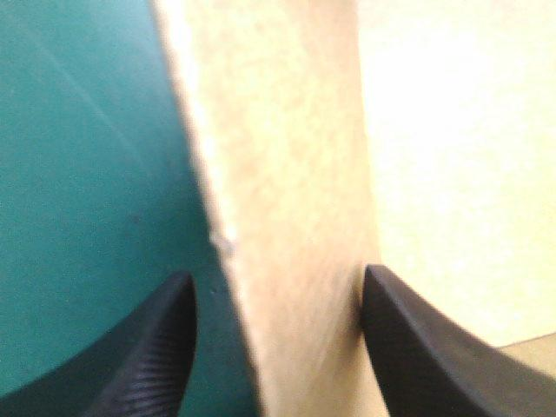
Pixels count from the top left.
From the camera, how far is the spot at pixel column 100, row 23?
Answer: Approx. 16.1 centimetres
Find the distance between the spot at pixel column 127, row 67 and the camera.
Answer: Approx. 16.5 centimetres
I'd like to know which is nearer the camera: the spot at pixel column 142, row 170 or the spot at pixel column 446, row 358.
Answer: The spot at pixel column 446, row 358
